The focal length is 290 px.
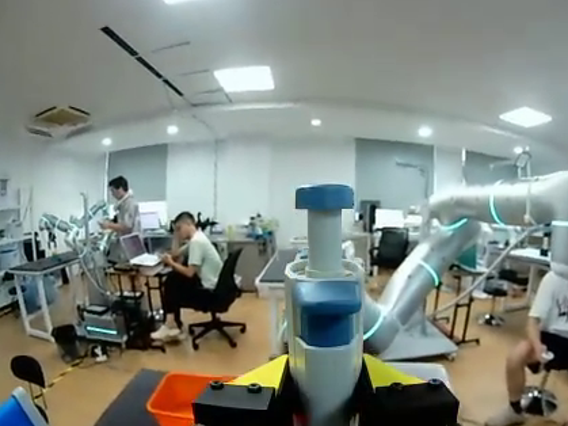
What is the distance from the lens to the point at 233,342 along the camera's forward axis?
7.709ft

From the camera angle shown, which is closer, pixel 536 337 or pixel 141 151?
pixel 536 337

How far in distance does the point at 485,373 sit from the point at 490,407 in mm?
470

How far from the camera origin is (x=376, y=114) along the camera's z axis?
380.4 centimetres

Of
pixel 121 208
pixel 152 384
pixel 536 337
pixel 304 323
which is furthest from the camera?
pixel 121 208

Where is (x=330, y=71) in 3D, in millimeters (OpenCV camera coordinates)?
(440, -1532, 2798)

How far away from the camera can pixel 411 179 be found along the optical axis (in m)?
5.310

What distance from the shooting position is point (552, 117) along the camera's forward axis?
2504 mm

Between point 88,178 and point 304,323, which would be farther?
point 88,178

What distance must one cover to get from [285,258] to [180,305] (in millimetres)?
1055

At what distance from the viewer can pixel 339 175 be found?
209.60 inches

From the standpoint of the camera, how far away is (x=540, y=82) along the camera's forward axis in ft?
5.995

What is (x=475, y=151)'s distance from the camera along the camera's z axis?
5.113 meters

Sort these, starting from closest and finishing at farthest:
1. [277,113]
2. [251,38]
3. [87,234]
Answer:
[251,38] → [87,234] → [277,113]

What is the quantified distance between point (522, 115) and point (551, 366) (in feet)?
11.125

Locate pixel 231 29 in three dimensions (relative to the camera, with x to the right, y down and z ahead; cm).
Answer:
(-47.3, -149.3, 196.6)

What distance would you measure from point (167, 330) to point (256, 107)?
2.914m

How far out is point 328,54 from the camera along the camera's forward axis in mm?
2441

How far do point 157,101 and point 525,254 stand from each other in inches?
190.44

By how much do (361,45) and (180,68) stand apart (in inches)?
68.88

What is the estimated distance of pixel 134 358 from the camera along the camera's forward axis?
6.592 feet

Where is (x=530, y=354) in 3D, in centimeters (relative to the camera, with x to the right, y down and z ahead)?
(130.2, 72.3, 96.9)

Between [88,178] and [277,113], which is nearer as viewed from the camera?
[277,113]
